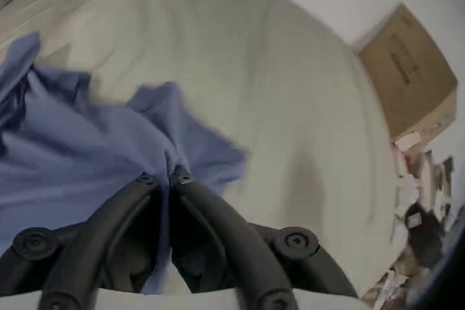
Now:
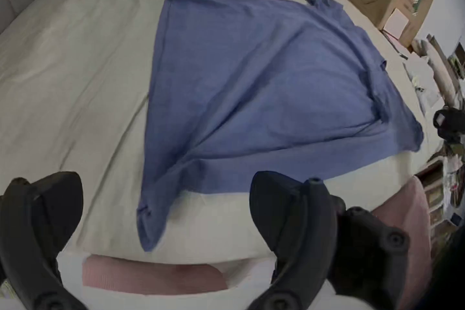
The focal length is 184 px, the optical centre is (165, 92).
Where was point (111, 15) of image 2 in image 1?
[133, 92]
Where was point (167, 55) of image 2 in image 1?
hidden
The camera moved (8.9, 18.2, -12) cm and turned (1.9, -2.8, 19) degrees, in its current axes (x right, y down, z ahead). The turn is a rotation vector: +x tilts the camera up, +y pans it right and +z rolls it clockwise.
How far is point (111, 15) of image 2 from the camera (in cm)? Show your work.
Same point in image 1: (133, 92)
Lens distortion: too large to triangulate
Depth ≈ 35.5 cm
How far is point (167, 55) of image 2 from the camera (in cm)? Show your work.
Same point in image 1: hidden, so can't triangulate
Depth ≈ 27.5 cm
